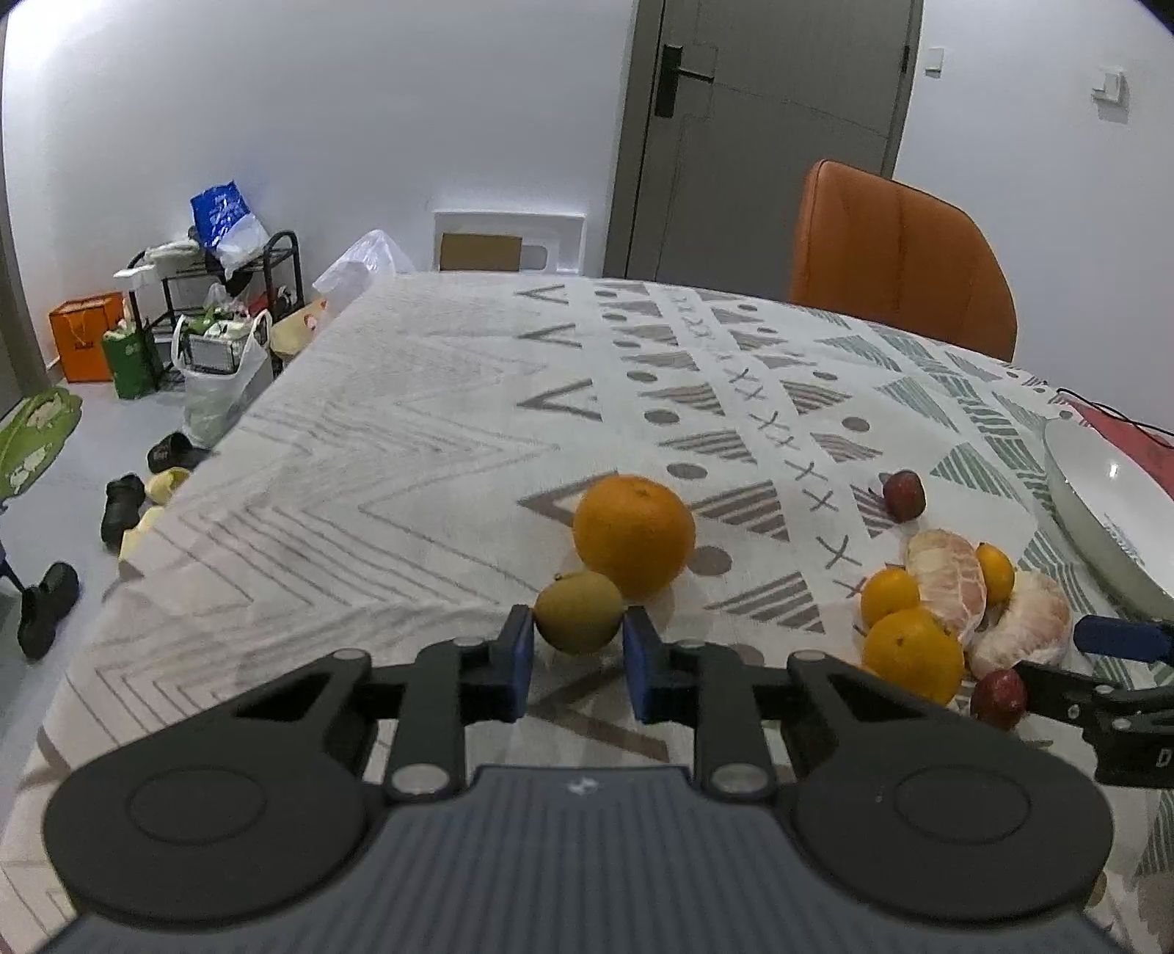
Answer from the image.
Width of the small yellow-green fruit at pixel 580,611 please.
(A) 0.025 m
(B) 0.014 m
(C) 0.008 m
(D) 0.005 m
A
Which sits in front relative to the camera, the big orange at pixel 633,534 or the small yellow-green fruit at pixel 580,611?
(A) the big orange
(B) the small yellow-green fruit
B
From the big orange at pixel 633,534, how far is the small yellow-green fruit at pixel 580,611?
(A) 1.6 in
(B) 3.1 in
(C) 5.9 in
A
